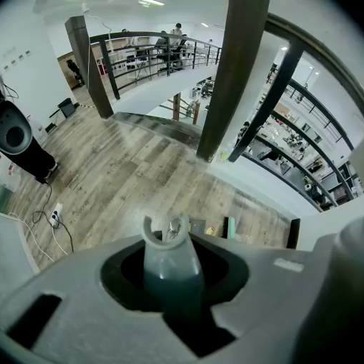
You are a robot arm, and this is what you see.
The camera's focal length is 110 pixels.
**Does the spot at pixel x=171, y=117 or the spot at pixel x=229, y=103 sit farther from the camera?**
spot at pixel x=171, y=117

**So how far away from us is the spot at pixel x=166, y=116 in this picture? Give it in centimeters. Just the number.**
290.9

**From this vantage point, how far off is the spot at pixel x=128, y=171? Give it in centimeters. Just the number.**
85.0

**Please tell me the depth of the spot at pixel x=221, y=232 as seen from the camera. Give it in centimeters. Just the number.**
72.3

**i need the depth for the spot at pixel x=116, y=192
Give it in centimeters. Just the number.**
75.8

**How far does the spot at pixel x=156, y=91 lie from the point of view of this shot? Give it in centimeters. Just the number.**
171.9

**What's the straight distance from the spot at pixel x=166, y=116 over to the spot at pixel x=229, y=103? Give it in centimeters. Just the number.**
297.8

